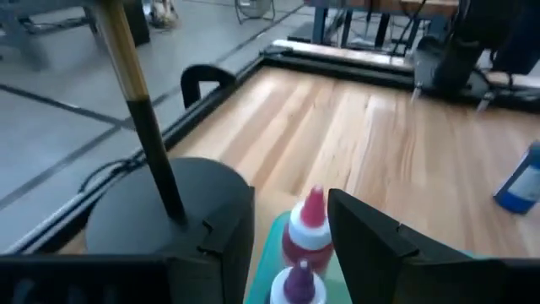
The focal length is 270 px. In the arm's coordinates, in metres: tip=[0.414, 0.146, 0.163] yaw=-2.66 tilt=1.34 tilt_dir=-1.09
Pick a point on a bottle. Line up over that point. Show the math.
Bottle: pixel (306, 240)
Going straight down, the gripper lands at: (291, 267)
Error right in the image ≈ 0.010 m
Error up in the image ≈ 0.024 m
Image right, in the arm's axes = (cos(yaw), sin(yaw)) = (cos(-2.66), sin(-2.66)) = (-0.886, -0.463)
Image up, in the arm's axes = (-sin(yaw), cos(yaw)) = (0.463, -0.886)
Move = error right * image right + error up * image up = 0.010 * (-0.886, -0.463) + 0.024 * (0.463, -0.886) = (0.002, -0.026) m
Goal = tip + move = (0.414, 0.146) + (0.002, -0.026) = (0.416, 0.120) m
Length of the move = sqrt(0.002^2 + (-0.026)^2) = 0.026 m
Lined up to begin with (within 0.02 m)? 0.026 >= 0.02, so no
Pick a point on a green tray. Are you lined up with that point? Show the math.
Green tray: pixel (272, 263)
Going straight down, the gripper lands at: (291, 267)
Error right in the image ≈ -0.008 m
Error up in the image ≈ 0.069 m
Image right, in the arm's axes = (cos(yaw), sin(yaw)) = (cos(-2.66), sin(-2.66)) = (-0.886, -0.463)
Image up, in the arm's axes = (-sin(yaw), cos(yaw)) = (0.463, -0.886)
Move = error right * image right + error up * image up = -0.008 * (-0.886, -0.463) + 0.069 * (0.463, -0.886) = (0.039, -0.057) m
Goal = tip + move = (0.414, 0.146) + (0.039, -0.057) = (0.453, 0.089) m
Length of the move = sqrt(0.039^2 + (-0.057)^2) = 0.069 m
Lined up (within 0.02 m)? 0.069 >= 0.02, so no
